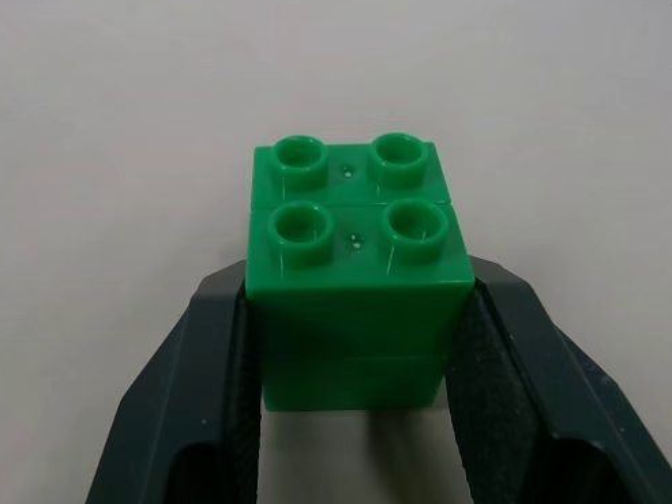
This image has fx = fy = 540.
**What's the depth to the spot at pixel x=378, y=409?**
Roughly 98 mm.

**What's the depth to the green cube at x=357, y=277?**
Roughly 79 mm.

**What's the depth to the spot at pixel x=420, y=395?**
Roughly 99 mm.

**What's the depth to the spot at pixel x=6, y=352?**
Roughly 103 mm.

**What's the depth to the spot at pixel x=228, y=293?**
Roughly 77 mm.

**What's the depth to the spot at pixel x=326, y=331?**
Roughly 85 mm.

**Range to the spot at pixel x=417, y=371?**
Roughly 96 mm.

